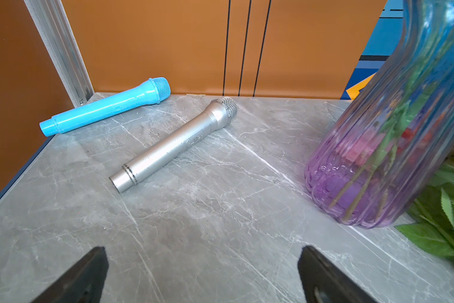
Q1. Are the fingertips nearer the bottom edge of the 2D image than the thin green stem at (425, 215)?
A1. Yes.

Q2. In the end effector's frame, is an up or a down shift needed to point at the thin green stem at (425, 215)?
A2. Down.

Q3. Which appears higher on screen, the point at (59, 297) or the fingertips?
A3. The fingertips.

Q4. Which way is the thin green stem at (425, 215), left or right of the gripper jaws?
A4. Right.

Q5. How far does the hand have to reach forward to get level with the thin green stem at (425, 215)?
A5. ~0.106 metres.

